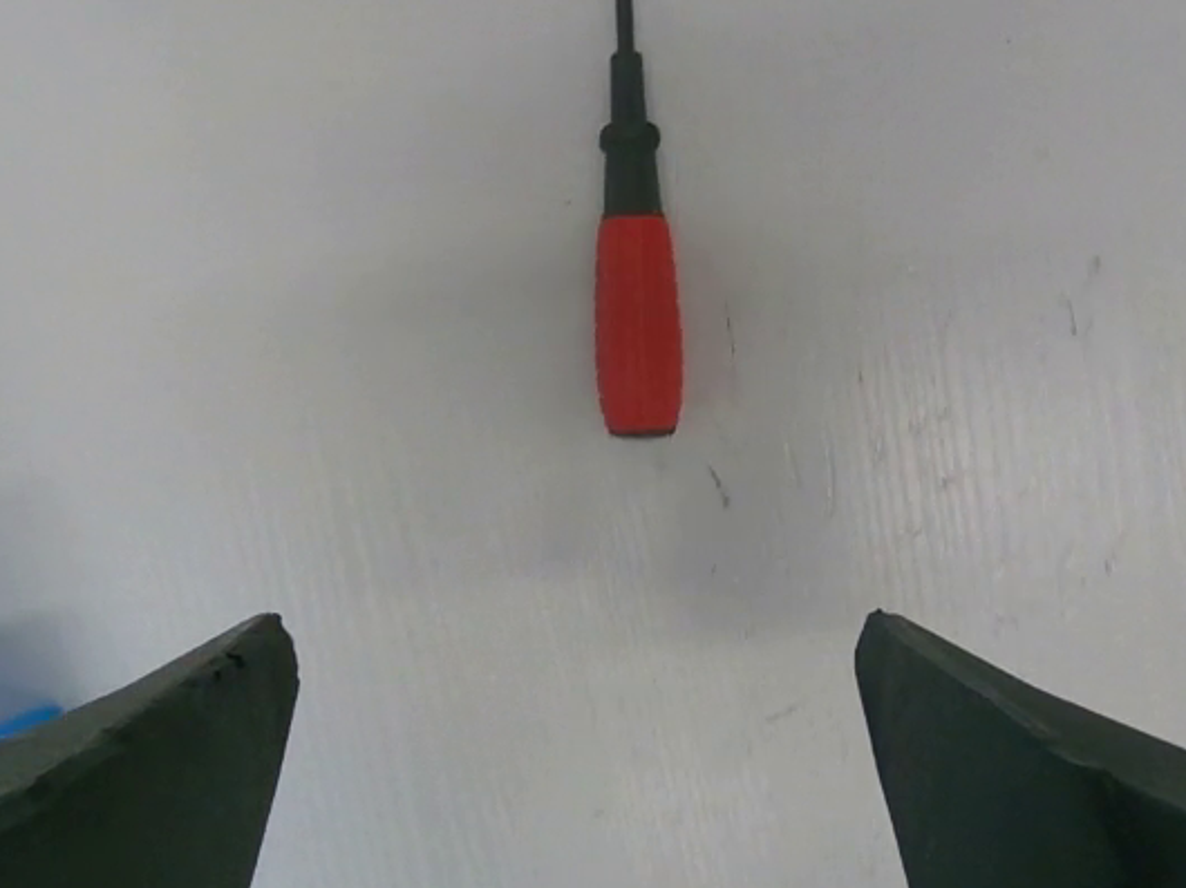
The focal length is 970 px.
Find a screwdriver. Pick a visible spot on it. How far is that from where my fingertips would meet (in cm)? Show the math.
Where the fingertips would meet: pixel (579, 630), depth ≈ 14.9 cm
Screwdriver: pixel (636, 282), depth ≈ 26.1 cm
Forward = object depth - fingertip depth = 26.1 - 14.9 = 11.2 cm
Right of the fingertips ≈ 1.4 cm
Down from the fingertips ≈ -8.0 cm
Straight-line distance = √(forward² + right² + down²) = √(11.2² + 1.4² + (-8.0)²) = 13.8 cm
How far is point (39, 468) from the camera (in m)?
0.302
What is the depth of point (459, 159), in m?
0.266
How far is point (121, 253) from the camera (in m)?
0.287
